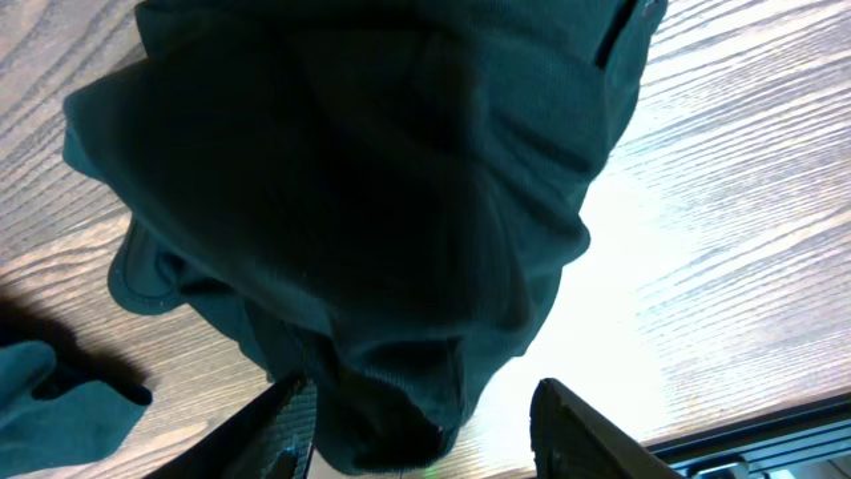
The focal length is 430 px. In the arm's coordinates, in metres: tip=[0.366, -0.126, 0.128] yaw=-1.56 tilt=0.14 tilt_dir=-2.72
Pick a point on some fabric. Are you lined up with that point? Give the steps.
Fabric: at (69, 418)
Spot straight below the gripper: (410, 155)
Error right in the image ≈ -0.215 m
Error up in the image ≈ -0.158 m
Image right, in the arm's axes = (cos(yaw), sin(yaw)) = (cos(-1.56), sin(-1.56)) = (0.011, -1.000)
Image up, in the arm's axes = (-sin(yaw), cos(yaw)) = (1.000, 0.011)
Move = error right · image right + error up · image up = -0.215 · (0.011, -1.000) + (-0.158) · (1.000, 0.011) = (-0.160, 0.213) m
Target = tip + move = (0.366, -0.126) + (-0.160, 0.213) = (0.206, 0.087) m
Distance to move = √((-0.160)² + 0.213²) = 0.266 m
Lined up (within 0.02 m)? 0.266 ≥ 0.02, so no
